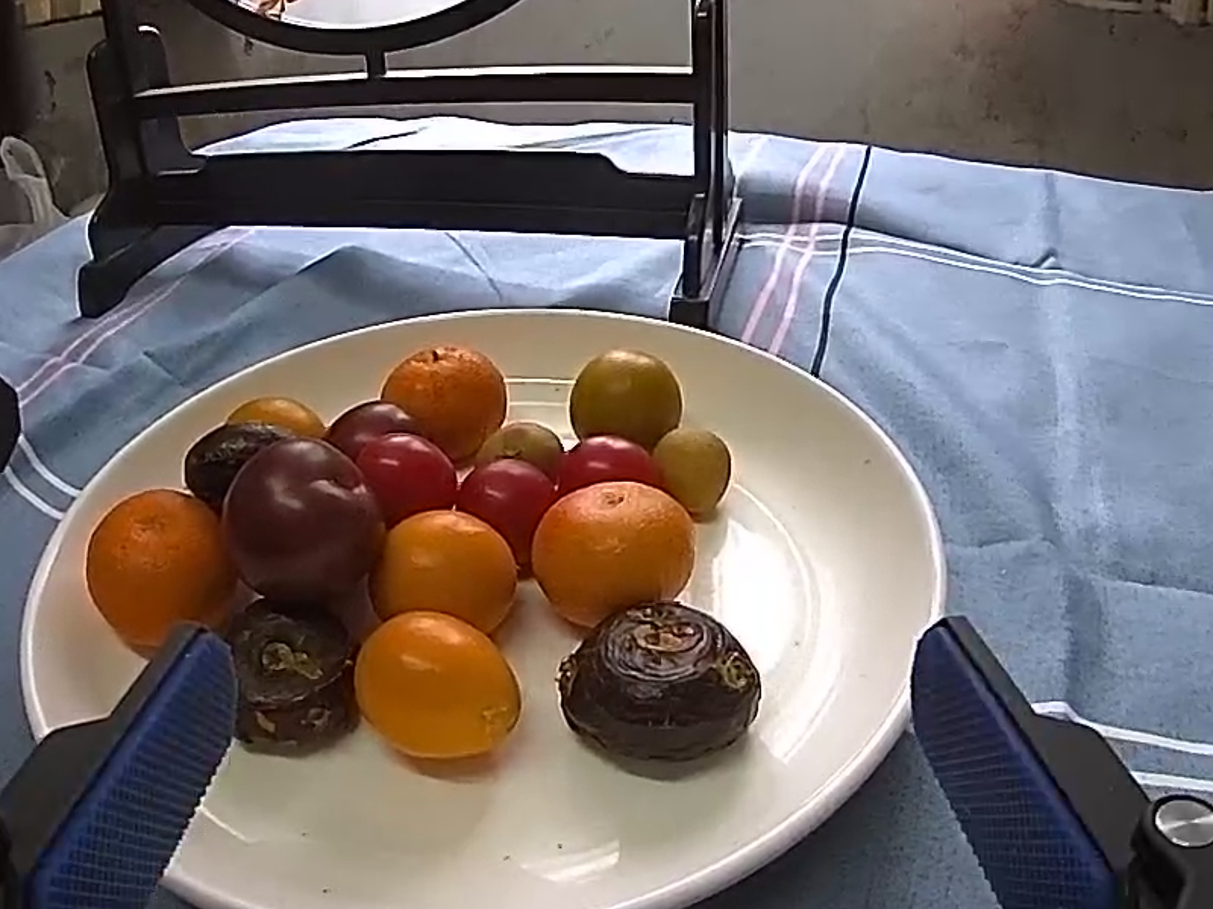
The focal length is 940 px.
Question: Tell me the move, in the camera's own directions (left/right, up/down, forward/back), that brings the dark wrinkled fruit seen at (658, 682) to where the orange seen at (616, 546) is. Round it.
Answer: left 1 cm, up 3 cm, forward 3 cm

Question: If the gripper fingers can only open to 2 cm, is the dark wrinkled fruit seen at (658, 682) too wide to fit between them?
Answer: yes

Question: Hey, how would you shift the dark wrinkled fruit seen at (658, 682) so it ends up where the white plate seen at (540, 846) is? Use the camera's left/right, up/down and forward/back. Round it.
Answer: left 3 cm, down 4 cm, back 1 cm

